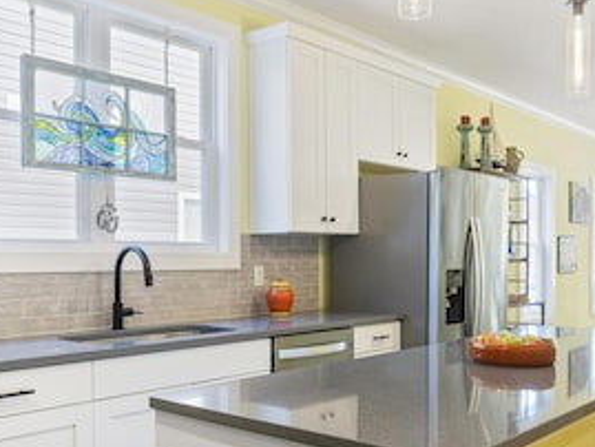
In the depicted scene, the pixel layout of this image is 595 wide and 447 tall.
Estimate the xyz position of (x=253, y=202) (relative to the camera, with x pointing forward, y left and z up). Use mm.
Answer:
(3941, 236, 112)

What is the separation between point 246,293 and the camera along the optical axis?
392 cm

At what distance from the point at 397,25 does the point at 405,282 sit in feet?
5.26

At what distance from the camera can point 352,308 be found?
4296 mm

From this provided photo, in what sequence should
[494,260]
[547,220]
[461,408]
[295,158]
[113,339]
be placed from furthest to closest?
1. [547,220]
2. [494,260]
3. [295,158]
4. [113,339]
5. [461,408]

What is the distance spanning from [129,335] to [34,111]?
104 cm

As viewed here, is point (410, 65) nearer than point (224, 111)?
No

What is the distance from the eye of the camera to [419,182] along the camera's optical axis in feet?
13.3

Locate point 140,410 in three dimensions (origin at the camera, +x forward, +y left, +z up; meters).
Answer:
(2.74, 0.60, -0.72)

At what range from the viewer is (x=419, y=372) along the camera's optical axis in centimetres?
199

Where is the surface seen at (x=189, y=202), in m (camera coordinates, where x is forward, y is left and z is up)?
(3.73, 0.56, 0.11)

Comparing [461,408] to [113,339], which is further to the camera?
[113,339]

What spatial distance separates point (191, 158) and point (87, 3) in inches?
35.0

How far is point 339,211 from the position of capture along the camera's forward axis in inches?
162

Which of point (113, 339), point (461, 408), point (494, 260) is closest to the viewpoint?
point (461, 408)

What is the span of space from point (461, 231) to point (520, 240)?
2581mm

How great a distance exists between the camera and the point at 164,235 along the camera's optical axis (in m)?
3.61

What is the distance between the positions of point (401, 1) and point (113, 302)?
6.67 feet

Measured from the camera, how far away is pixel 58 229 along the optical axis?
3.19 metres

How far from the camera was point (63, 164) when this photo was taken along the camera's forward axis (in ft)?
10.2

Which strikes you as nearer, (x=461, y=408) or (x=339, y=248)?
(x=461, y=408)

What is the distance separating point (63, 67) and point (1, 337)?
1.16 metres

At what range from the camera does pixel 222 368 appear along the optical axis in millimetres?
3032
